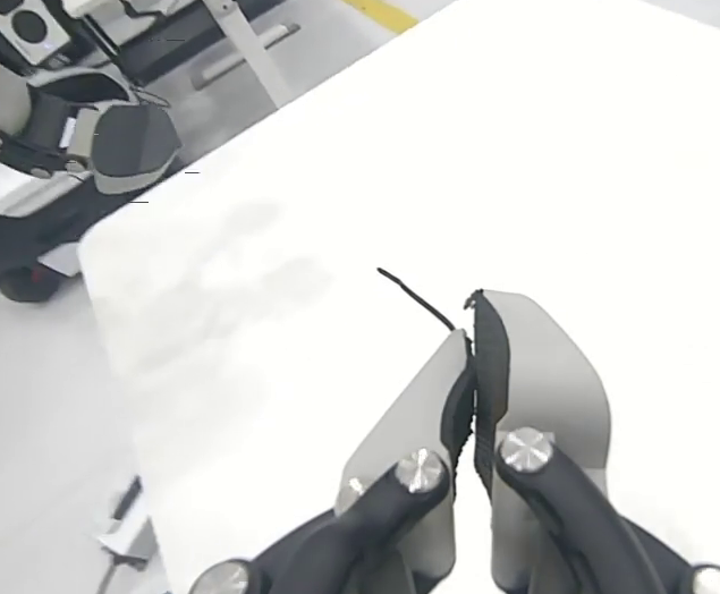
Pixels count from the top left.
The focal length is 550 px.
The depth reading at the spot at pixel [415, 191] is 43.7cm.
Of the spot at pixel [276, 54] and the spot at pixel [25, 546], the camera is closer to the spot at pixel [25, 546].
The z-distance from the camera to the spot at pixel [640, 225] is 32.5cm.
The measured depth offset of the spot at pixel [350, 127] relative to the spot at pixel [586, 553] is 46.0cm.
